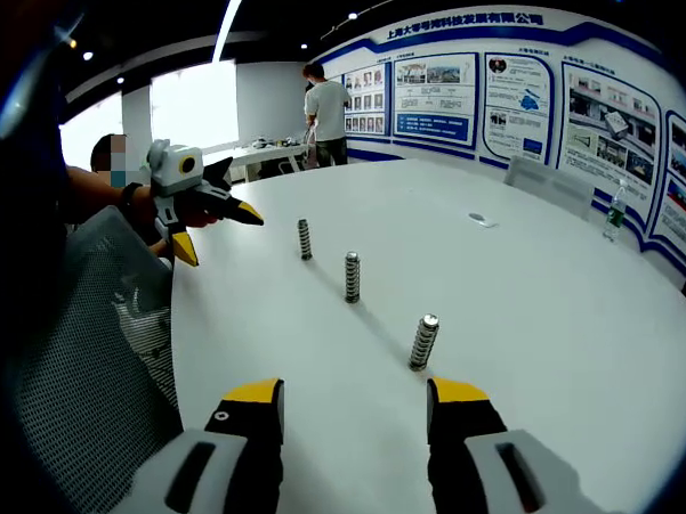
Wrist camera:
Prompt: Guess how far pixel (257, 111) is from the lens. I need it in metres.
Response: ~3.673 metres.

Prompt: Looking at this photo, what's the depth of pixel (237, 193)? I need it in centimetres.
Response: ~71.1 centimetres.

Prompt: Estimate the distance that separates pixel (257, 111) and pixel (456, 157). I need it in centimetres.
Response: ~357.2 centimetres.

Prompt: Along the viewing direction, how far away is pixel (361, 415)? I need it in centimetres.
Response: ~15.2 centimetres.

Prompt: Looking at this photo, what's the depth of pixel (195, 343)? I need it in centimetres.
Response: ~21.0 centimetres.

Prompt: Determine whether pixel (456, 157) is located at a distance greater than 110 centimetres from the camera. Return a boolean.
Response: True

